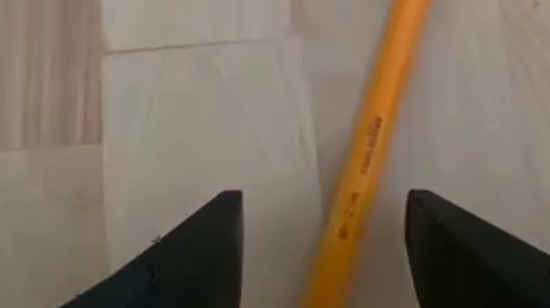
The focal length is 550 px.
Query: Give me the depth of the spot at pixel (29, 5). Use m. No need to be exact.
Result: 0.13 meters
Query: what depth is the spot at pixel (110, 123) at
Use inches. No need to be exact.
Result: 5 inches
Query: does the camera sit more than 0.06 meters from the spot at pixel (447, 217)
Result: Yes
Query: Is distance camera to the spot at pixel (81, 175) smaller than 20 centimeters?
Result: Yes
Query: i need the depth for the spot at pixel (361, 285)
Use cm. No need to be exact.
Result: 12 centimeters
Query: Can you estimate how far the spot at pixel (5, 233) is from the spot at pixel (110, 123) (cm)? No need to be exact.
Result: 3 centimeters
